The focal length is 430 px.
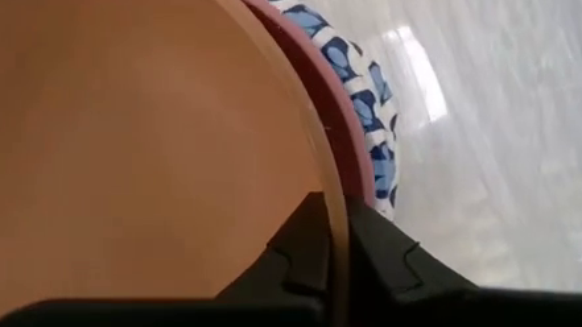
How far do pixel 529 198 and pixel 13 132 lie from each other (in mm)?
242

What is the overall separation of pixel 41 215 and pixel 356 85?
0.450 feet

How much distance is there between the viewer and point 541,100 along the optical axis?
231 mm

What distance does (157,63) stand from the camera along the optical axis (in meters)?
0.125

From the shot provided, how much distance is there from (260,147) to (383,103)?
102 mm

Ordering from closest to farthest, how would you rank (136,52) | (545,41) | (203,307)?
(203,307), (136,52), (545,41)

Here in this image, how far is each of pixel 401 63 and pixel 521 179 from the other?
3.59 inches

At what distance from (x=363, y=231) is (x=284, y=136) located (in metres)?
0.041

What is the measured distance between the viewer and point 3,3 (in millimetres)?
116

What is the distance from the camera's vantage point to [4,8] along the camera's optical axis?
117mm

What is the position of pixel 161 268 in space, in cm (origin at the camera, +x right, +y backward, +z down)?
(-4.2, -14.0, 3.4)

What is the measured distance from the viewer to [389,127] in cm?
20.5

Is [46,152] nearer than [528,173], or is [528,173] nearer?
[46,152]

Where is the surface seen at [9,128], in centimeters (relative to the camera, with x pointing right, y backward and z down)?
(-9.1, -13.5, -1.1)

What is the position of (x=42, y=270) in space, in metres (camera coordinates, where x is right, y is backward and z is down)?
(-0.083, -0.141, 0.036)

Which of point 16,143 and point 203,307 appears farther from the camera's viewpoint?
point 16,143

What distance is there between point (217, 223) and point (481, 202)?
0.166m

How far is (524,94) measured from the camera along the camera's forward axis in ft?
0.764

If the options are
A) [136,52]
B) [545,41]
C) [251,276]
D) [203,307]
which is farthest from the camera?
[545,41]

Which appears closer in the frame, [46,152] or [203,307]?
[203,307]

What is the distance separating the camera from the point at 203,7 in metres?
0.107

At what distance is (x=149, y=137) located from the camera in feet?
0.442

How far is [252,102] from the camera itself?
0.381 ft
